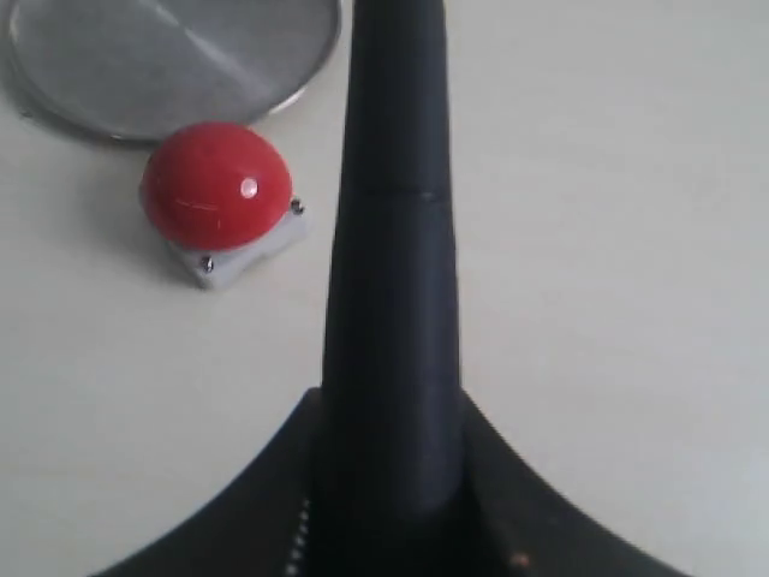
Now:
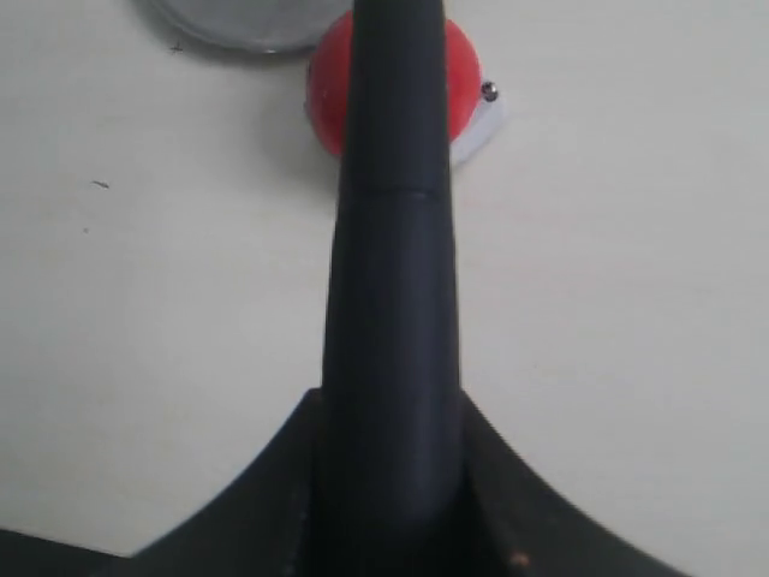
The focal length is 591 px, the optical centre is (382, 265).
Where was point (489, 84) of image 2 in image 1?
[297, 202]
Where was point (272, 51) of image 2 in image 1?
[117, 136]
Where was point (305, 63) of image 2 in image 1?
[147, 154]
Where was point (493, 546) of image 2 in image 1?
on the gripper
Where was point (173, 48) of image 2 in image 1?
[23, 114]
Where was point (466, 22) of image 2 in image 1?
[290, 152]
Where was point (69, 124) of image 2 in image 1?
out of view
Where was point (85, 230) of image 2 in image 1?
out of view
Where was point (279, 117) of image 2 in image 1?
[113, 192]
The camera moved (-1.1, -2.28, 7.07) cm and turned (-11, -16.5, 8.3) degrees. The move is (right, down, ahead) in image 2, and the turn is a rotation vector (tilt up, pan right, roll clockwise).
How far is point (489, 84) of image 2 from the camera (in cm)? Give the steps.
Same point in image 1: (297, 202)
Lens distortion: small
With the camera's turn undone = (297, 202) rotated by (11, 16.5, -8.3) degrees = (451, 84)
Disparity in x = 451 - 489 = -38 px
Pixels from centre = 451 - 382 = 69 px
Depth = (focal length * move right - pixels from centre * move ahead) / disparity = (591 * (-1.1) - 69 * 7.07) / (-38) = (-650.1 - 487.83) / (-38) = -1137.93 / (-38) = 29.9 cm
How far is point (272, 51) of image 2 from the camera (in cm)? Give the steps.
Same point in image 1: (117, 136)
Lens distortion: small
With the camera's turn undone = (117, 136) rotated by (11, 16.5, -8.3) degrees = (271, 55)
Disparity in y = 55 - 51 = 4 px, too small to triangulate
Depth ≈ 37.5 cm
